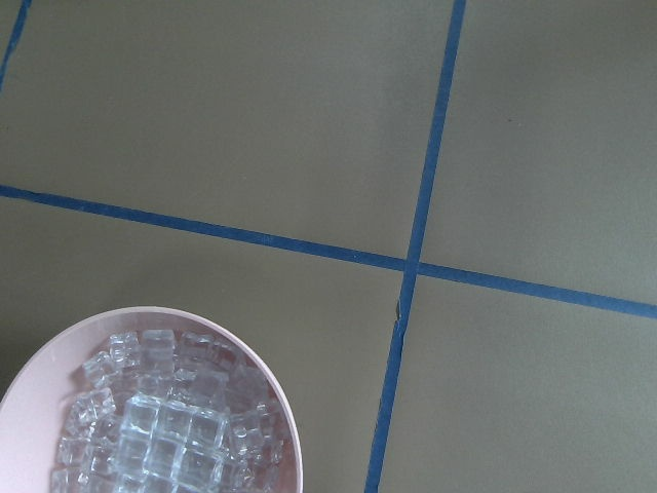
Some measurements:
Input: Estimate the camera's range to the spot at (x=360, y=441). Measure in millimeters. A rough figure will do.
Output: around 369 mm
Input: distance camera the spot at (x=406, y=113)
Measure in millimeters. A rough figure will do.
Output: around 403 mm
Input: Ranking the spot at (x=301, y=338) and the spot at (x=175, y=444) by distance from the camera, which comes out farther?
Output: the spot at (x=301, y=338)
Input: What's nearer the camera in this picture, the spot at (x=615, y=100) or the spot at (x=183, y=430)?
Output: the spot at (x=183, y=430)
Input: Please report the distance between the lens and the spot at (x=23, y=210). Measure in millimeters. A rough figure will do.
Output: around 423 mm
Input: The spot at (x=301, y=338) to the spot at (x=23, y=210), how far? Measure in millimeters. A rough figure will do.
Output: around 276 mm
